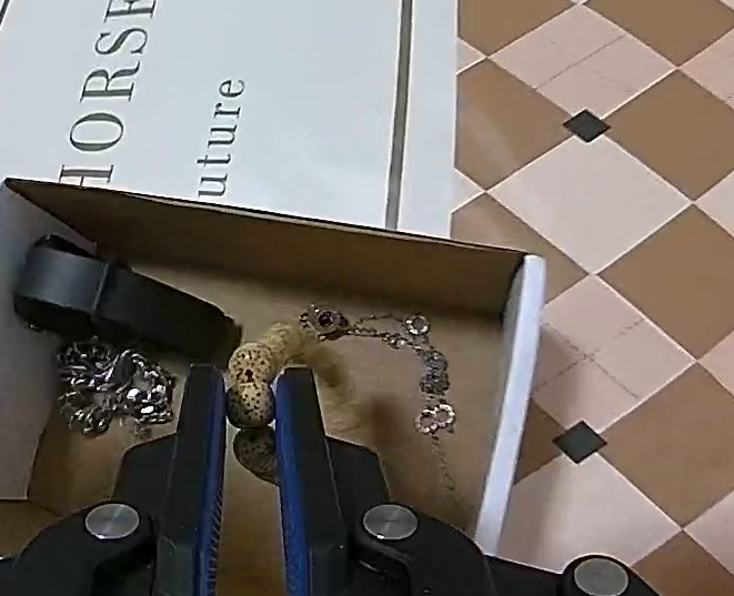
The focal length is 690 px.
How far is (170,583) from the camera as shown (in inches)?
2.81

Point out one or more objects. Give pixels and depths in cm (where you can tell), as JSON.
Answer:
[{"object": "beaded rope bracelet", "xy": [253, 363]}, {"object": "tablecloth", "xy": [641, 235], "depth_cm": 24.4}, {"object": "open cardboard box", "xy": [521, 380], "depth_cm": 16.9}]

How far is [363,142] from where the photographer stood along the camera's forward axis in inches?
10.55

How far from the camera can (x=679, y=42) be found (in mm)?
259

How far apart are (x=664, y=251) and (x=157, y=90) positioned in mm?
226

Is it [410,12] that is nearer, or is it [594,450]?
[594,450]

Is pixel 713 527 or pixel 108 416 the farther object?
pixel 108 416

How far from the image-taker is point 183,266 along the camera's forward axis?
0.844 feet

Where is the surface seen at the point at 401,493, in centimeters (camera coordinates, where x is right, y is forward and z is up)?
(1.3, 23.1, -6.7)

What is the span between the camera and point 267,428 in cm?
13.0

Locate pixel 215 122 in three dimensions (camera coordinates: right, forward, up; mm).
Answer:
(-64, 280, 74)

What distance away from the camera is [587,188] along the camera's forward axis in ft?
0.824

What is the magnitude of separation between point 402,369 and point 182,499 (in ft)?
0.534

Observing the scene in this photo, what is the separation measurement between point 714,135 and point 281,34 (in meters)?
0.192

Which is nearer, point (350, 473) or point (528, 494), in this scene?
point (350, 473)

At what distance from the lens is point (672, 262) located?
239 mm

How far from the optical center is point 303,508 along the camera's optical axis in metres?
0.085

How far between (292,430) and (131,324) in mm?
128
